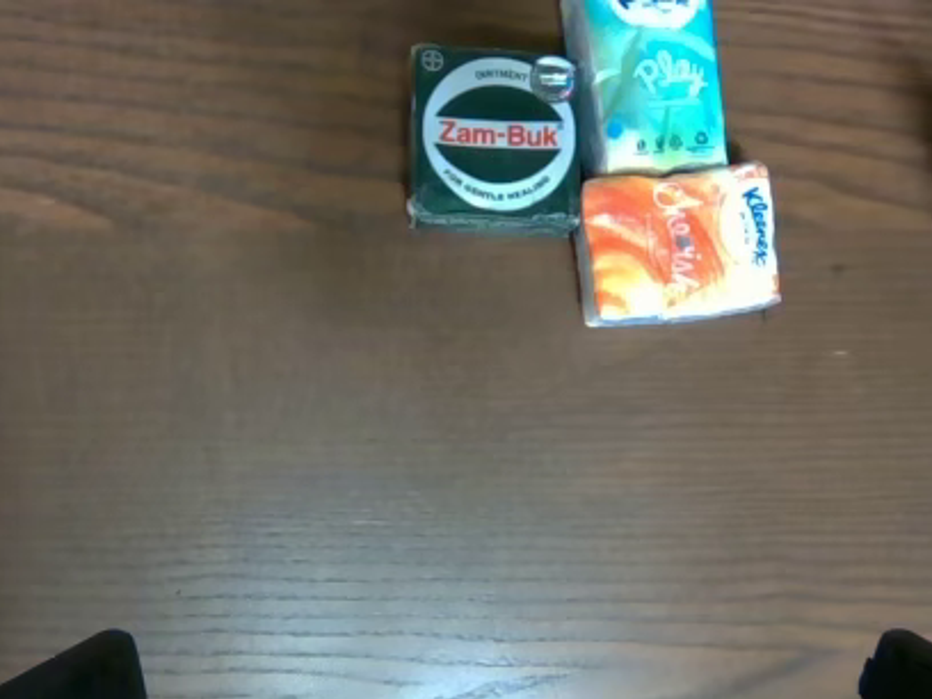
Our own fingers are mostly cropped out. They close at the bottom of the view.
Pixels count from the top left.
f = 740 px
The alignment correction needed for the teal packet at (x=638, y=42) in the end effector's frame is 2.0 inches to the right and 3.0 inches up.
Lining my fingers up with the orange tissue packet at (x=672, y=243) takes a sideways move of 2.5 inches to the right.
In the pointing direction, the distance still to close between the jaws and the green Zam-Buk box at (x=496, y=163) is 8.3 inches.
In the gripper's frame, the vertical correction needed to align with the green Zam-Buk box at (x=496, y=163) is 1.4 inches up.
